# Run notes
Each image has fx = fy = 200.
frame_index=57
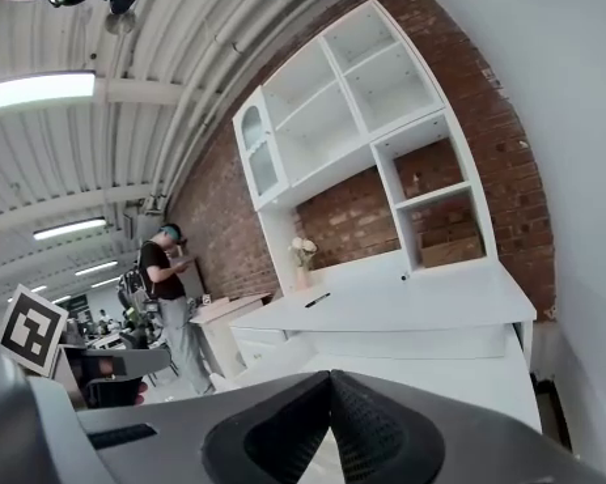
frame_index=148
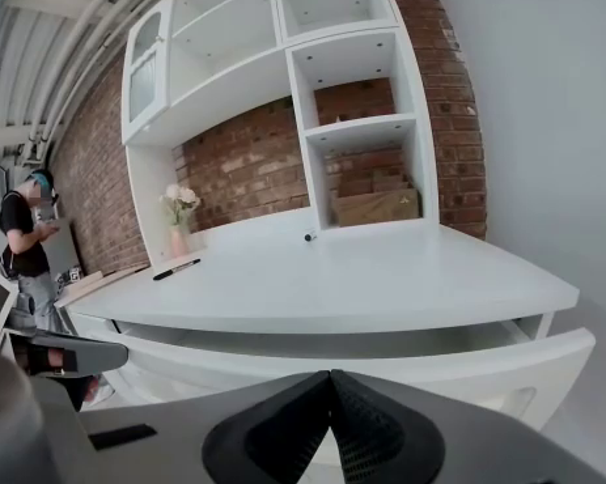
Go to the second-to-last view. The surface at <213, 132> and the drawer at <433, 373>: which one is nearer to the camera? the drawer at <433, 373>
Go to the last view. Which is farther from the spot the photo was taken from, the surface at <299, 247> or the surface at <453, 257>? the surface at <299, 247>
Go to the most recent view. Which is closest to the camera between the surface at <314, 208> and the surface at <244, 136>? the surface at <314, 208>
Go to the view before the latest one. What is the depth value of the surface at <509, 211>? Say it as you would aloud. fifty-seven centimetres
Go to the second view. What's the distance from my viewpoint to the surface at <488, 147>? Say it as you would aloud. fifty centimetres
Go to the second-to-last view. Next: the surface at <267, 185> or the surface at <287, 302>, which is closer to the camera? the surface at <287, 302>
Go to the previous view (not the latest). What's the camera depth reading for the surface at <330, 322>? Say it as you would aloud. forty-seven centimetres
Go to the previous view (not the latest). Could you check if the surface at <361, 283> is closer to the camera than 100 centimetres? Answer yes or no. yes
